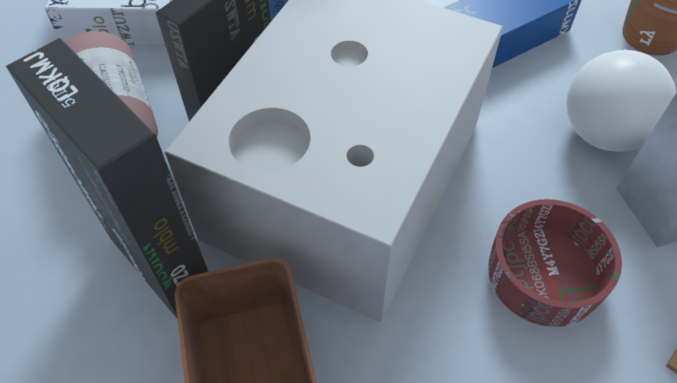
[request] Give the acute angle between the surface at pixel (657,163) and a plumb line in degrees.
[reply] 0 deg
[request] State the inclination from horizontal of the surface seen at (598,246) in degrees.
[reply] 88 deg
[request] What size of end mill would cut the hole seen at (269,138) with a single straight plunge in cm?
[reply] 3.6 cm
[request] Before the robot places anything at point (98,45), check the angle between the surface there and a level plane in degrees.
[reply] 18 deg
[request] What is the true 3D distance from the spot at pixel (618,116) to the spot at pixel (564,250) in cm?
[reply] 7.6 cm
